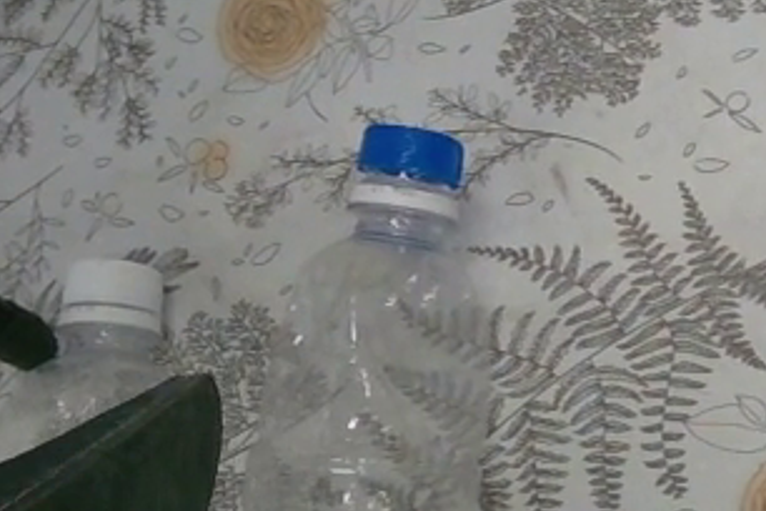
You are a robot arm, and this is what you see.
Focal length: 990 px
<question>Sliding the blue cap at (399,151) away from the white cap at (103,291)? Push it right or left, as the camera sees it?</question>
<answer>right</answer>
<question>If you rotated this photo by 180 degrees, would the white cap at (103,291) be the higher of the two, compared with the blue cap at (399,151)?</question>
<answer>yes</answer>
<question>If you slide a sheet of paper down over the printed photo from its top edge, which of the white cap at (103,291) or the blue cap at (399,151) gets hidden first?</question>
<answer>the blue cap</answer>
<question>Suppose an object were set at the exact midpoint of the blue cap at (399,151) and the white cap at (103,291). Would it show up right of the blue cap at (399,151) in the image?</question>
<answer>no</answer>
